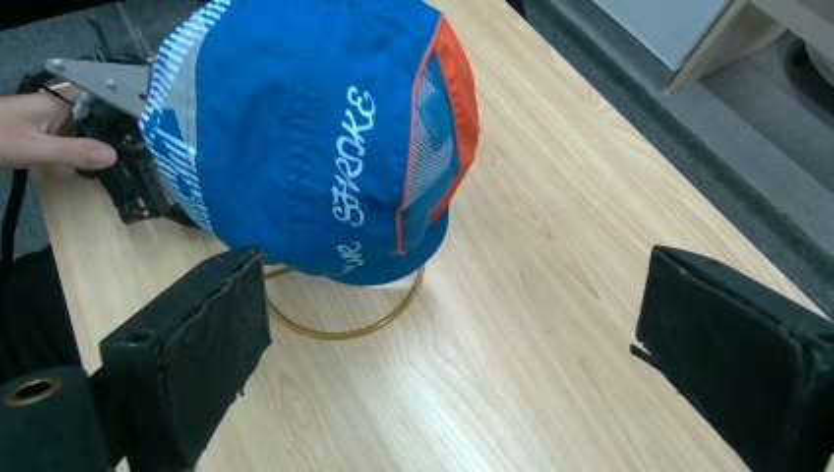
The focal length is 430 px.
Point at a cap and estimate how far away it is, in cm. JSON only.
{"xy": [313, 138], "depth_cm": 17.2}
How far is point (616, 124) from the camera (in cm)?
51.1
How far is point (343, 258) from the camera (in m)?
0.207
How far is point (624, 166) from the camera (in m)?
0.481
